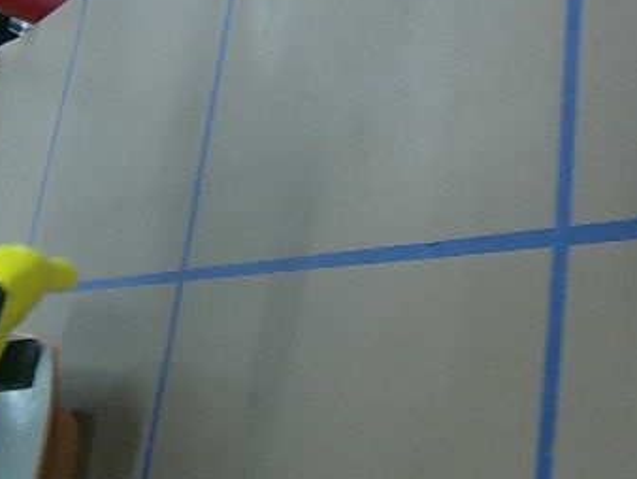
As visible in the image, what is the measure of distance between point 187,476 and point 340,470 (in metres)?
0.182

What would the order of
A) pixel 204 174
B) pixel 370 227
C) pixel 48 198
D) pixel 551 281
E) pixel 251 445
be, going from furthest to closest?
1. pixel 48 198
2. pixel 204 174
3. pixel 251 445
4. pixel 370 227
5. pixel 551 281

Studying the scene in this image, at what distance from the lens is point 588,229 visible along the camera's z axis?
1.379 ft

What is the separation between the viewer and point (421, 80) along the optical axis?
54.9cm

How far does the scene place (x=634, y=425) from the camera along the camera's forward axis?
380 mm

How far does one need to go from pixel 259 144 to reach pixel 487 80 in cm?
24.6

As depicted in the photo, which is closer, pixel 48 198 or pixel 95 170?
pixel 95 170

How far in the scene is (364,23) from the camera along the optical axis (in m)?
0.613

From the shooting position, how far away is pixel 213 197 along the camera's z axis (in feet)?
2.426

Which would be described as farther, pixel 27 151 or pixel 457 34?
pixel 27 151

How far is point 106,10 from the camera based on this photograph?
106.7 centimetres

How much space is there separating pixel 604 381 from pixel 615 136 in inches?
4.68

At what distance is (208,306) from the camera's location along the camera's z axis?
70.8 centimetres

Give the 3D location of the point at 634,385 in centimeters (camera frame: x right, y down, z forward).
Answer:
(14.1, 6.5, 38.3)

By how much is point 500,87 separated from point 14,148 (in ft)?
3.010

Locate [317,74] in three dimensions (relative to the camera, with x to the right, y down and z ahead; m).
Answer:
(-0.001, -0.124, 0.650)

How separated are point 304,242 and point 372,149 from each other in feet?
0.284

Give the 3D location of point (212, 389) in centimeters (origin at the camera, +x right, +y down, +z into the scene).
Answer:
(-7.9, 11.2, 67.5)

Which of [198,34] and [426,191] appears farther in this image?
[198,34]

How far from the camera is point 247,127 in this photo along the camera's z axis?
71.8 centimetres

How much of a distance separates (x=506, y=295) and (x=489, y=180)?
69mm

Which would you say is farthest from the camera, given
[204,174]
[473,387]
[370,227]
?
[204,174]

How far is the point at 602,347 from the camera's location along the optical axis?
40.0 cm
